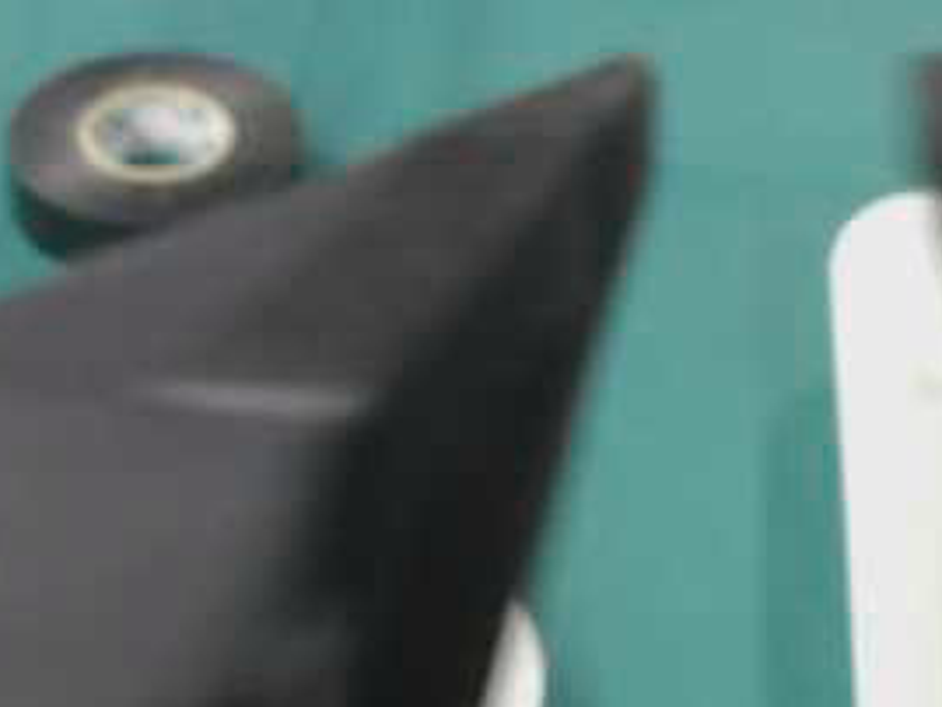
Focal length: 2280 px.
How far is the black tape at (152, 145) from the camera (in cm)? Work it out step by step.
Real span ≈ 7.3 cm
Opposite edges: (8, 183), (286, 88)
Span in pixels = √((286 − 8)² + (183 − 88)²) = 294 px
Distance from the camera = focal length × real span ÷ span in pixels = 2280 × 7.3 ÷ 294 = 56.6 cm
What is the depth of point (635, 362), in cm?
53.5
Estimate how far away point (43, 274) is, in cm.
52.7
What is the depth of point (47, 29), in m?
0.608
